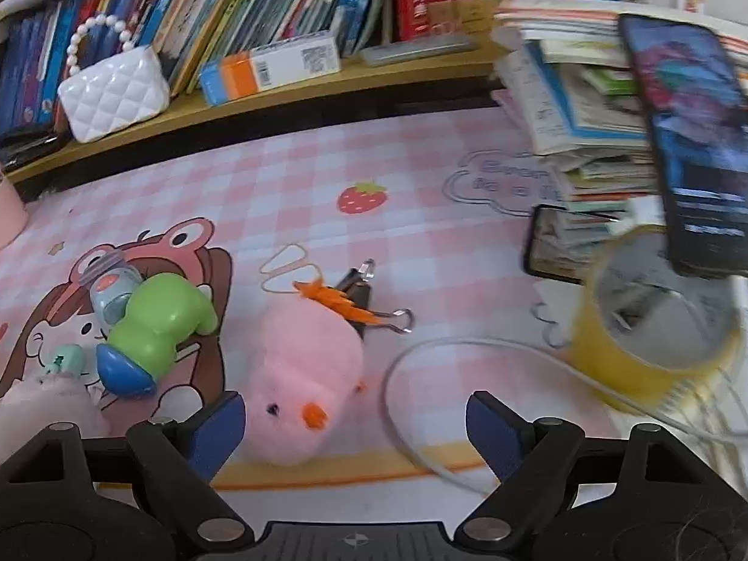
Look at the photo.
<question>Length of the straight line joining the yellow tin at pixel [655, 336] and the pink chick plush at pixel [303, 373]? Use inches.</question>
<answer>7.1</answer>
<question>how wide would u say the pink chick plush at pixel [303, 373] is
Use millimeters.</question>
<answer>43</answer>
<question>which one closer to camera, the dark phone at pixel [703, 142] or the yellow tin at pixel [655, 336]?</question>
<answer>dark phone</answer>
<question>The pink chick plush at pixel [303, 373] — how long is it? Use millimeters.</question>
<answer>69</answer>
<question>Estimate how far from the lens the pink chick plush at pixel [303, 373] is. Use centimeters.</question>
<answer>17.7</answer>
